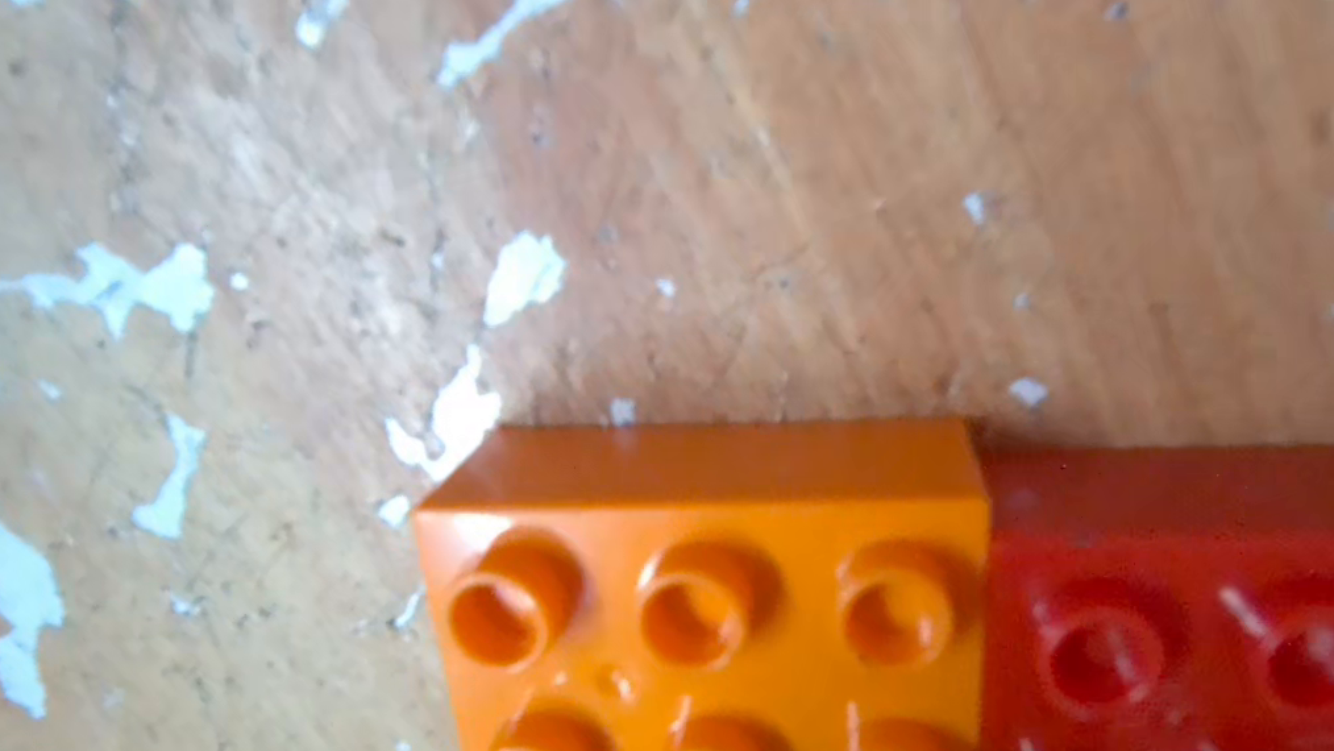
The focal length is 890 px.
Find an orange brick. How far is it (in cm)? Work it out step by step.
Location: (707, 601)
Opposite edges: (436, 633), (983, 633)
Apparent size = 983 - 436 = 547 px
Actual size ≈ 4.5 cm
Distance from the camera = focal length × actual size / apparent size = 890 × 4.5 / 547 = 7.3 cm
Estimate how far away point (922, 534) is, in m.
0.071
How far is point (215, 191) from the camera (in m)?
0.085
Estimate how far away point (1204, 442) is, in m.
0.085
